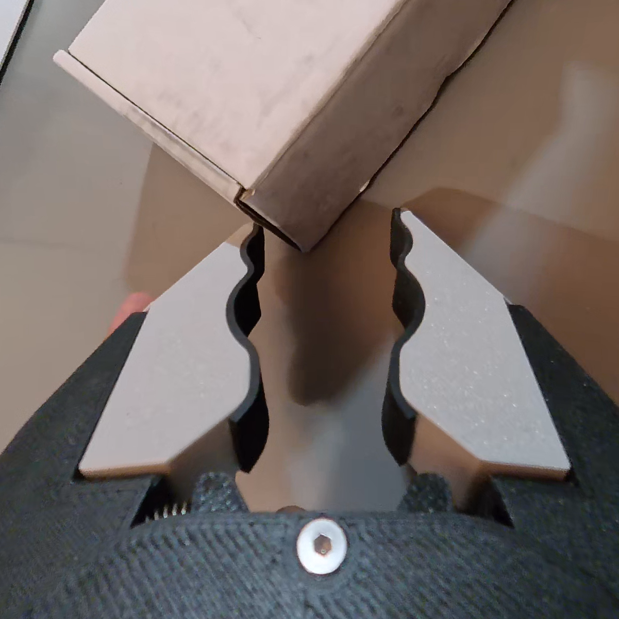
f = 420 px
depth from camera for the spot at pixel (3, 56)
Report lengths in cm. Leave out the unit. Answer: 23.9
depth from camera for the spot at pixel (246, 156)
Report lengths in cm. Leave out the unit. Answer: 11.1
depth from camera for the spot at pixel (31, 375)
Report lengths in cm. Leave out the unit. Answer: 19.7
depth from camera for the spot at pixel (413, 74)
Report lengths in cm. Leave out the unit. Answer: 12.8
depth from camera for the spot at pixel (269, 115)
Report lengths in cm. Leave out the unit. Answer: 11.0
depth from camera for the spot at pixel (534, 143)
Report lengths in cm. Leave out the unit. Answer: 13.6
